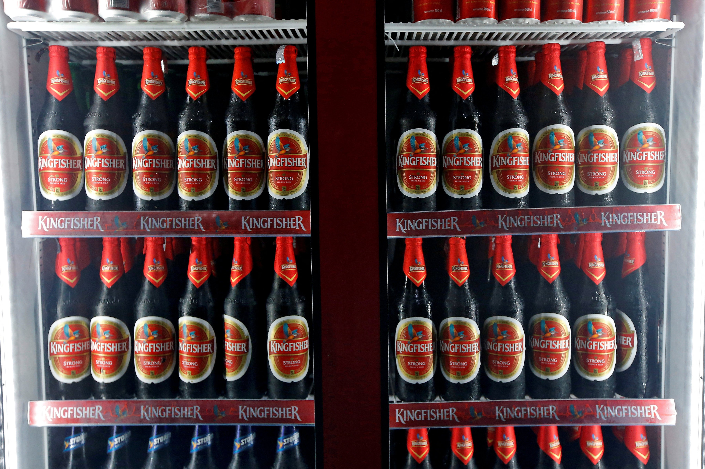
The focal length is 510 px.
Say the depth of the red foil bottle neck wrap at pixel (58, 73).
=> ~85.8 cm
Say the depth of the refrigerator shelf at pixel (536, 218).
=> ~80.2 cm
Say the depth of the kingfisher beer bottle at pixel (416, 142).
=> ~83.8 cm
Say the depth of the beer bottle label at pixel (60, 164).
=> ~84.4 cm
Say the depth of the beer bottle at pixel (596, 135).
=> ~84.8 cm
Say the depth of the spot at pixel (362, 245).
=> ~79.4 cm
